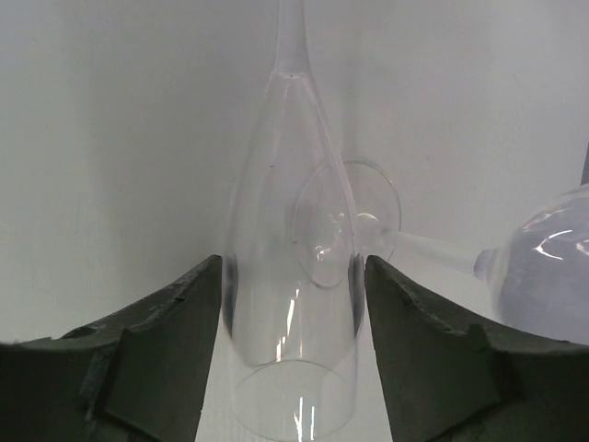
measured depth of the spot at pixel x=483, y=61 ... 0.223 m
the spot at pixel x=442, y=190 distance to camera ... 0.219 m
measured depth of the spot at pixel x=538, y=105 ... 0.260 m
the spot at pixel x=202, y=152 / the spot at pixel x=483, y=61 distance ... 0.188 m
the spot at pixel x=358, y=275 depth estimate ... 0.193 m
the spot at pixel x=358, y=275 ↔ the spot at pixel x=442, y=190 distance ... 0.078 m
distant one of the spot at pixel x=490, y=52, the spot at pixel x=277, y=216 ... the spot at pixel x=490, y=52
